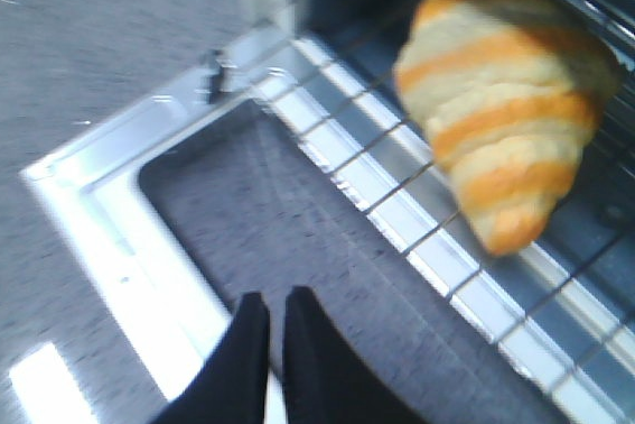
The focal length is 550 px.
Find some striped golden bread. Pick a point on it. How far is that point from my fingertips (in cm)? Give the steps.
Where the fingertips would meet: pixel (284, 331), depth ≈ 11.7 cm
Striped golden bread: pixel (506, 84), depth ≈ 20.3 cm
Ahead = object depth - fingertip depth = 20.3 - 11.7 = 8.6 cm
Right of the fingertips ≈ 8.2 cm
Down from the fingertips ≈ -6.8 cm
Total distance = √(ahead² + right² + down²) = √(8.6² + 8.2² + (-6.8)²) = 13.7 cm
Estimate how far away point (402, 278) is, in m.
0.295
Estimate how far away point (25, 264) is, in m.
0.297
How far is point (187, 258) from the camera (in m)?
0.270
